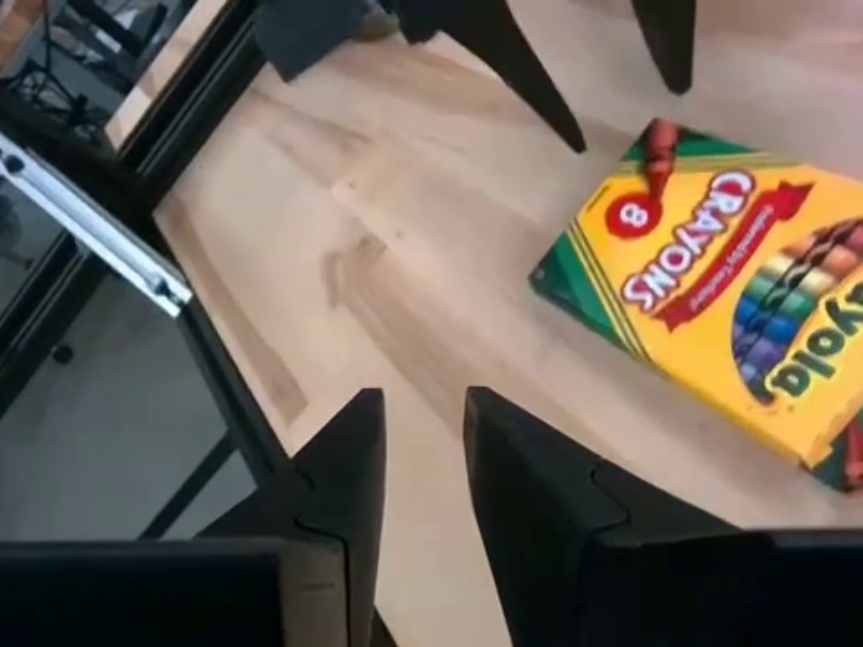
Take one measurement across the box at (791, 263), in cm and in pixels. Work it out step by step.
Real span ≈ 7.3 cm
Opposite edges: (703, 398), (847, 179)
Span in pixels = sqrt((847 - 703)^2 + (398 - 179)^2) = 262 px
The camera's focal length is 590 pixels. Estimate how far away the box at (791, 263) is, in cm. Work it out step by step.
Depth = focal length * real span / span in pixels = 590 * 7.3 / 262 = 16.4 cm
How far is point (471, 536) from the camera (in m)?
0.194
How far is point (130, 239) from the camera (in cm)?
35.5
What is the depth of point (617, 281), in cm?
18.8
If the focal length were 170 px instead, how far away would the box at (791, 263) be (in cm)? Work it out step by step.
Depth = focal length * real span / span in pixels = 170 * 7.3 / 262 = 4.7 cm
